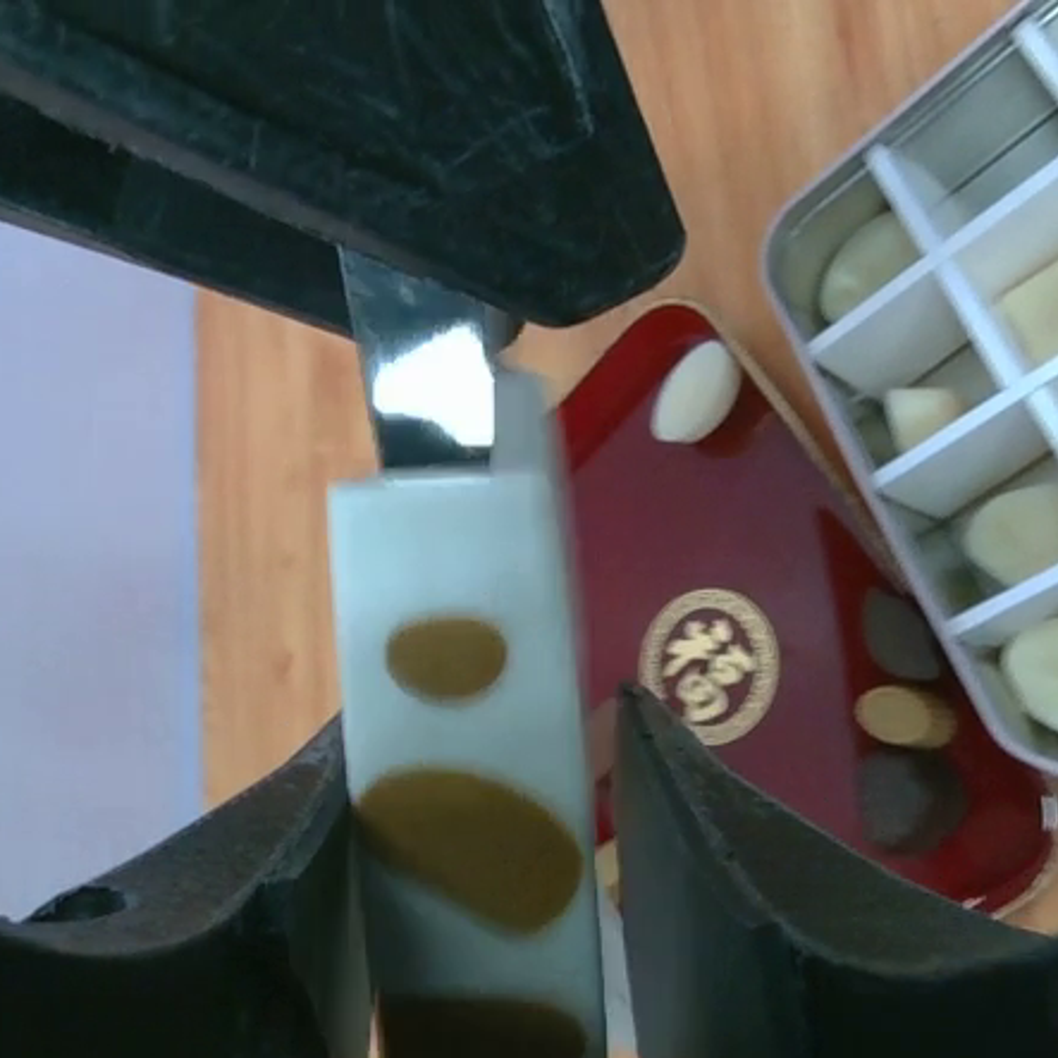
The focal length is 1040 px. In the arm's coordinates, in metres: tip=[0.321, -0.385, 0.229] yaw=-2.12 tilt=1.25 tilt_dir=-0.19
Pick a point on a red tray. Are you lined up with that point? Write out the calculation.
Red tray: at (720, 536)
Where the gripper would land, going straight down: (1038, 751)
Gap right in the image ≈ -0.102 m
Gap up in the image ≈ 0.080 m
Image right, in the arm's axes = (cos(yaw), sin(yaw)) = (cos(-2.12), sin(-2.12)) = (-0.522, -0.853)
Image up, in the arm's axes = (-sin(yaw), cos(yaw)) = (0.853, -0.522)
Move = gap right × image right + gap up × image up = -0.102 × (-0.522, -0.853) + 0.080 × (0.853, -0.522) = (0.121, 0.045) m
Target = tip + move = (0.321, -0.385) + (0.121, 0.045) = (0.442, -0.340) m
Distance to move = √(0.121² + 0.045²) = 0.129 m
Lined up (within 0.02 m)? 0.129 ≥ 0.02, so no
